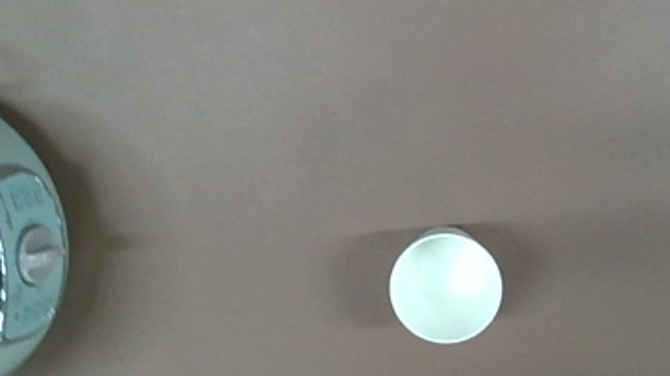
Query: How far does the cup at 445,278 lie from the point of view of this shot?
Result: ~0.534 metres
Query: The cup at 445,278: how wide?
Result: ~0.080 metres
